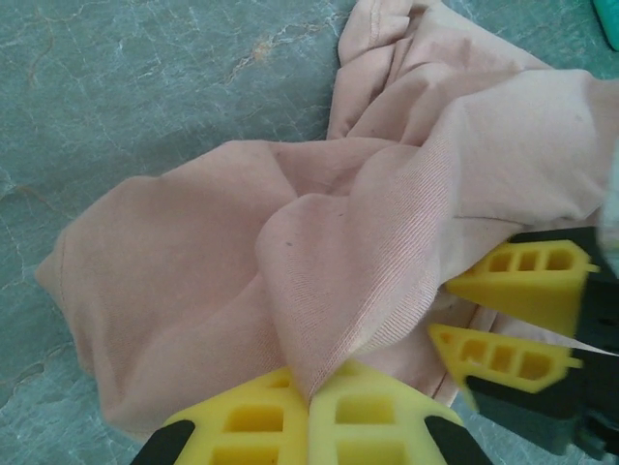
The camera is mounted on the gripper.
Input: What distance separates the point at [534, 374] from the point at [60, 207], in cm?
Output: 21.1 cm
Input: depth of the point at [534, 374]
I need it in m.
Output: 0.141 m
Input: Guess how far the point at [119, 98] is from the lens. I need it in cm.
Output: 19.5 cm
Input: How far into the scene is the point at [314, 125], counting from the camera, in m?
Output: 0.240 m
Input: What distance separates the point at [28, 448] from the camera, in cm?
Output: 15.3 cm
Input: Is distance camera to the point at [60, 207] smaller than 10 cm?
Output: no
